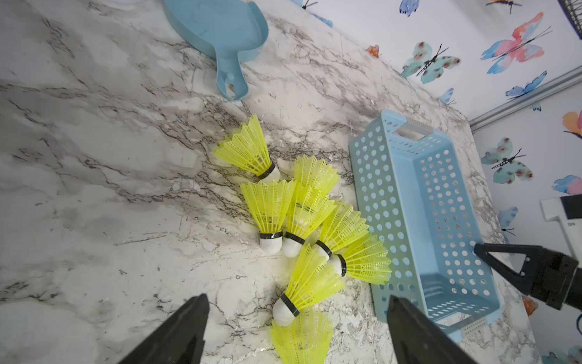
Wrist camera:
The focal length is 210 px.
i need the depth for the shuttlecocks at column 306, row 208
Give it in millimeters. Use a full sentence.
The camera sees the shuttlecocks at column 306, row 208 at a depth of 256 mm.
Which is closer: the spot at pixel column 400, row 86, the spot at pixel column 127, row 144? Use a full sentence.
Between the spot at pixel column 400, row 86 and the spot at pixel column 127, row 144, the one more in the foreground is the spot at pixel column 127, row 144.
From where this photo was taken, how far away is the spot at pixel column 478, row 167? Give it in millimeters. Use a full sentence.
The spot at pixel column 478, row 167 has a depth from the camera of 661 mm.
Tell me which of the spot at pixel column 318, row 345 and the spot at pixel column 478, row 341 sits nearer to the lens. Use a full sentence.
Weighing the spot at pixel column 318, row 345 against the spot at pixel column 478, row 341 for camera distance, the nearer is the spot at pixel column 318, row 345.
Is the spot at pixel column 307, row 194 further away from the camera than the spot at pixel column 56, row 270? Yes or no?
Yes.
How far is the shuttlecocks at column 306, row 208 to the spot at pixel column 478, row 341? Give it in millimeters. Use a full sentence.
The distance separating the shuttlecocks at column 306, row 208 and the spot at pixel column 478, row 341 is roughly 460 mm.
